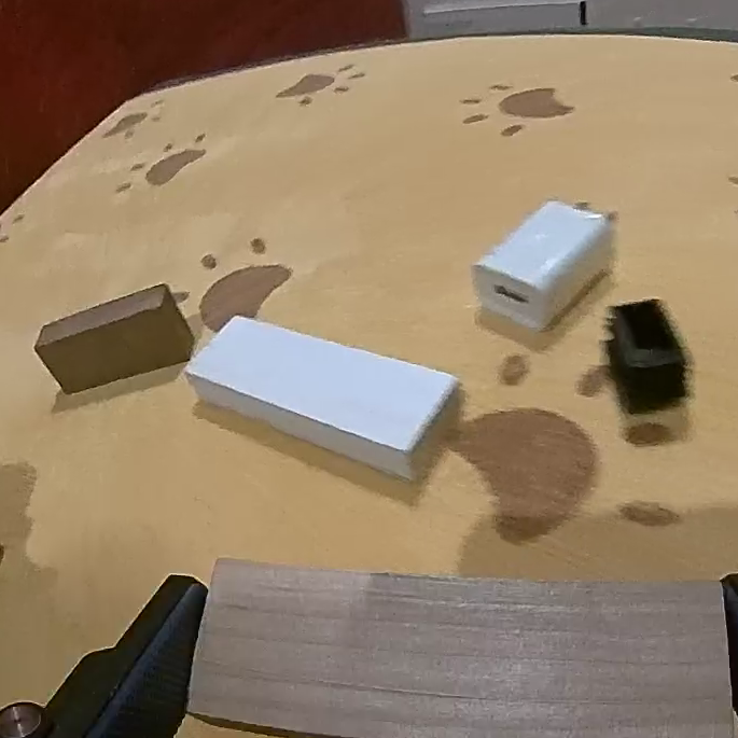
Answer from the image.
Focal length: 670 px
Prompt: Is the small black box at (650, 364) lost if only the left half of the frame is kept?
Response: yes

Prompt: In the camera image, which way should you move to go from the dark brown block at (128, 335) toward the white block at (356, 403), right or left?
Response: right

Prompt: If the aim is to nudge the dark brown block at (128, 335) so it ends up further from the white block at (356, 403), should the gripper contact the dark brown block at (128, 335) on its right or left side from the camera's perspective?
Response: right

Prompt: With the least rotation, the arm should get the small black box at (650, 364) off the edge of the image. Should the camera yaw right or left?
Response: left

